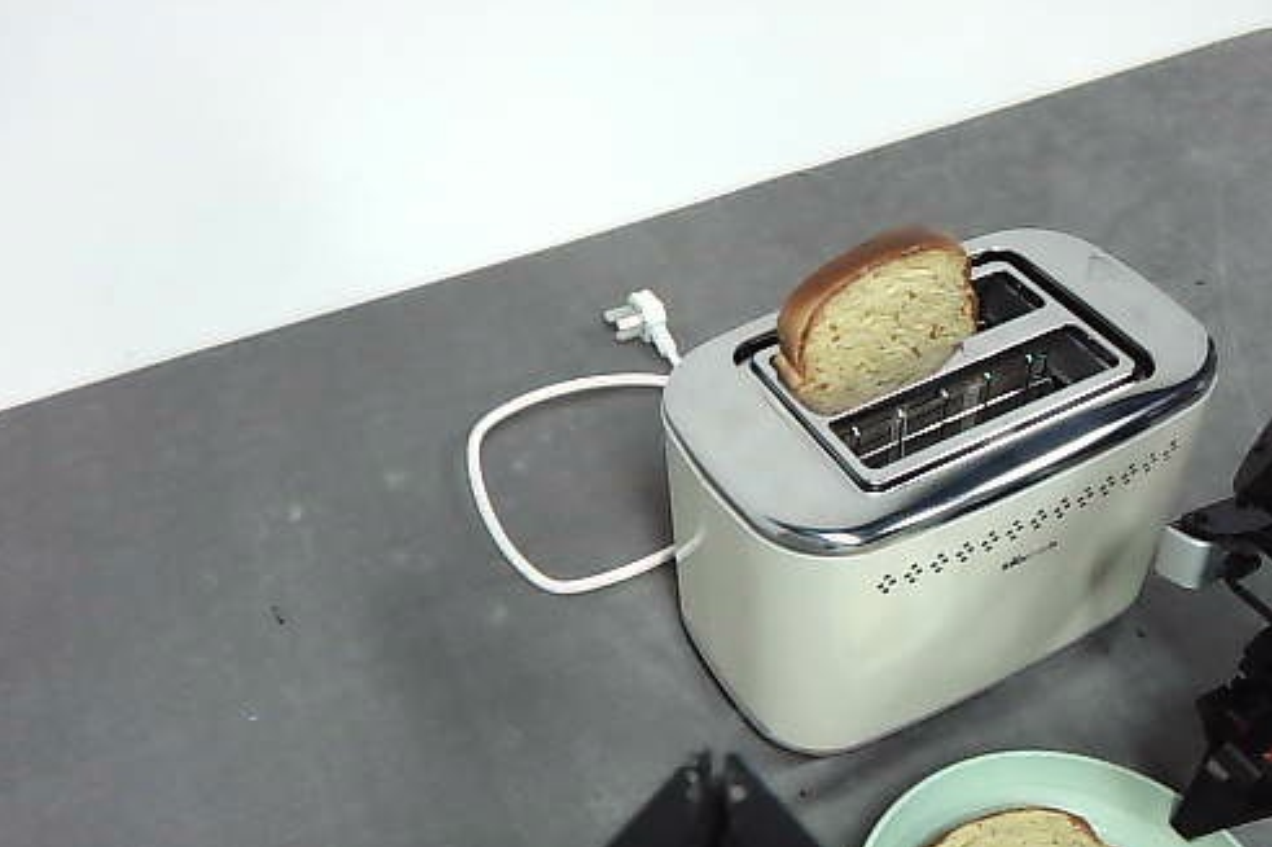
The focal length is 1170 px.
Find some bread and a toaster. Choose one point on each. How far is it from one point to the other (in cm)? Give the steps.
Bread: at (887, 309), depth ≈ 53.8 cm
Toaster: at (892, 553), depth ≈ 48.7 cm
Difference in the image plane ≈ 11.2 cm
Depth difference = 53.8 - 48.7 = 5.1 cm
Total distance = √(difference in the image plane² + depth difference²) = √(11.2² + 5.1²) = 12.3 cm
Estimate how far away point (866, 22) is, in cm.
91.9
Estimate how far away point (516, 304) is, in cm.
88.5
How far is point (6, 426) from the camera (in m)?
0.819
